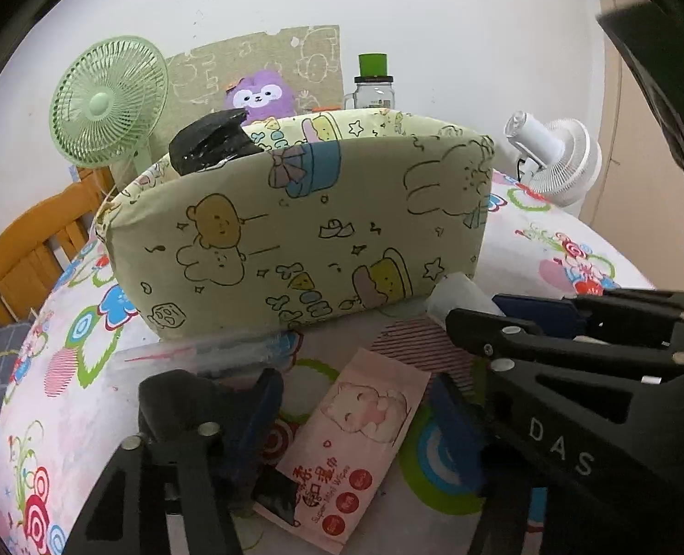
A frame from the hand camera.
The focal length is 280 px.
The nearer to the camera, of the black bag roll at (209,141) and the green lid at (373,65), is the black bag roll.
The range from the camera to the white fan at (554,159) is 53.5 centimeters.
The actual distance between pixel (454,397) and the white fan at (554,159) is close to 77.0 centimeters.
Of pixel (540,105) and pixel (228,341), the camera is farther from pixel (540,105).
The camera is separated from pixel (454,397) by 8.0 centimeters.
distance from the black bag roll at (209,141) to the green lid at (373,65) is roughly 42.6 centimeters
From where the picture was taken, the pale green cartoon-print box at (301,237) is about 12.0 centimeters away.
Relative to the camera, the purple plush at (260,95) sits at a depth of 42.6 centimeters.
